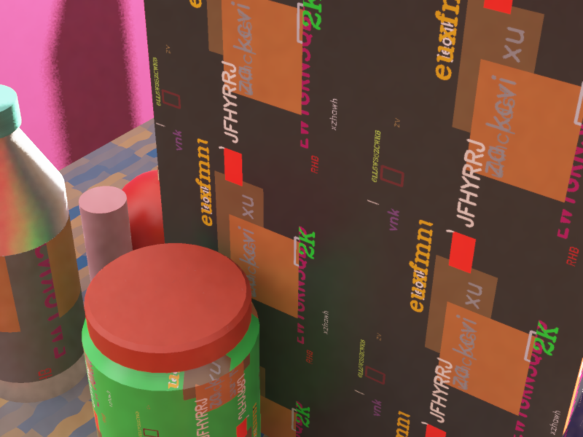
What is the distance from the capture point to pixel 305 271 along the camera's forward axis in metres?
0.416

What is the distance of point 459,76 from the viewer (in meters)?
0.324

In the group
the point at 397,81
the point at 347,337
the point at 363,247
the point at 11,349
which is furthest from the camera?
the point at 11,349

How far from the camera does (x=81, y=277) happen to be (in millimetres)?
596

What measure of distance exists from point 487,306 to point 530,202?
0.053 metres

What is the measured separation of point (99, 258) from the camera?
0.551 m

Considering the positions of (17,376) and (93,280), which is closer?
(93,280)

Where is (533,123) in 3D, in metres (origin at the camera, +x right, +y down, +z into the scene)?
(0.079, -0.031, 0.318)

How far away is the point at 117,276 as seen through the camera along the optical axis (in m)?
0.414

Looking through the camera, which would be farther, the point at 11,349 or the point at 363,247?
the point at 11,349

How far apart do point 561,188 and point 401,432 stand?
0.519ft

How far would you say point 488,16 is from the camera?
0.307m

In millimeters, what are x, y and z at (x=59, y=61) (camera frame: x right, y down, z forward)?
(-269, -182, 1119)

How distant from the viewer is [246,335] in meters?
0.409

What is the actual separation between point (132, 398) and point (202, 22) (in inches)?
6.05

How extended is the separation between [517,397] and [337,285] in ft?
0.282

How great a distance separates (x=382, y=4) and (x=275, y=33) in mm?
49

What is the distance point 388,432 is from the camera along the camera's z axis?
17.29 inches

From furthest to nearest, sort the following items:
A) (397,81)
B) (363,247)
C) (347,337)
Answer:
(347,337), (363,247), (397,81)

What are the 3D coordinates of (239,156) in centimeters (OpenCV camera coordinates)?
(-2.2, -2.6, 40.2)

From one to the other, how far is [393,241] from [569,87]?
10.1 centimetres

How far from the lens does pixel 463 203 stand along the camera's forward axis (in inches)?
13.79

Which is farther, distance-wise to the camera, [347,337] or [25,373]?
[25,373]
